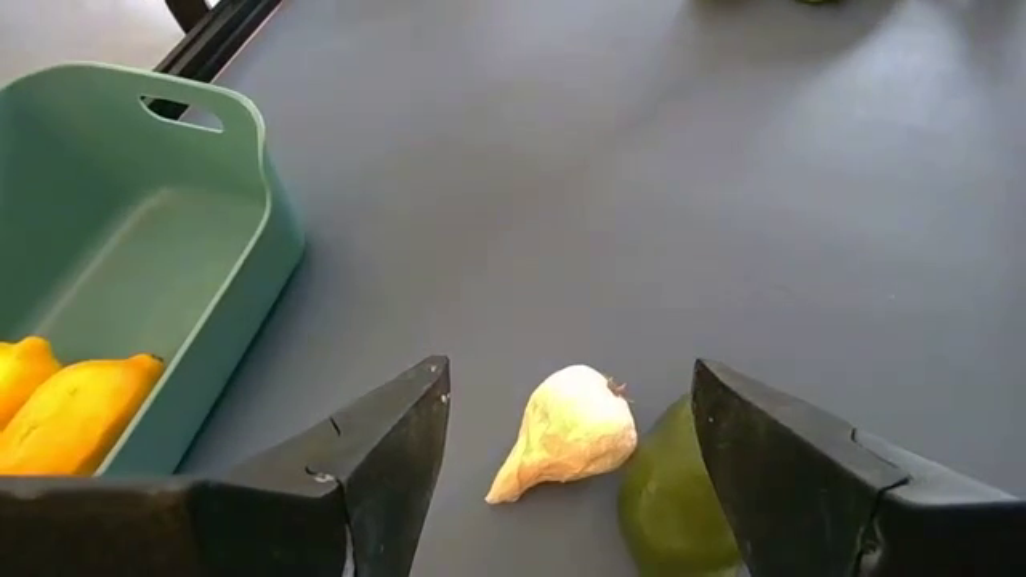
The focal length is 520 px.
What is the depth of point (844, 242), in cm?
26.0
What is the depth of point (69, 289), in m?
0.268
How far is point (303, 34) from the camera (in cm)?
36.9
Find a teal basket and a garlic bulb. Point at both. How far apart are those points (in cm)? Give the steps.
Teal basket: pixel (151, 238), depth ≈ 28.4 cm
Garlic bulb: pixel (579, 433), depth ≈ 19.2 cm
Difference in the image plane ≈ 24.0 cm
Depth difference = 28.4 − 19.2 = 9.2 cm
Total distance = √(difference in the image plane² + depth difference²) = √(24.0² + 9.2²) = 25.7 cm
